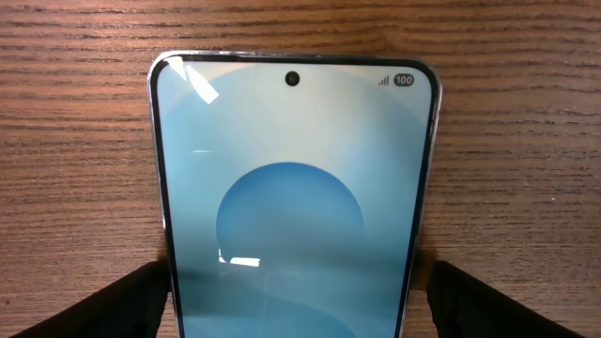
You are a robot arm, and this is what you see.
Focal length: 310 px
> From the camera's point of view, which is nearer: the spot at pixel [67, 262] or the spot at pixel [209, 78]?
spot at pixel [209, 78]
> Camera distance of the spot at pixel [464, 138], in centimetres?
8.4
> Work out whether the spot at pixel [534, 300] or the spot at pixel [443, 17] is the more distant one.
spot at pixel [534, 300]
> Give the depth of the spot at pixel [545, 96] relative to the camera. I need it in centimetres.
8.1
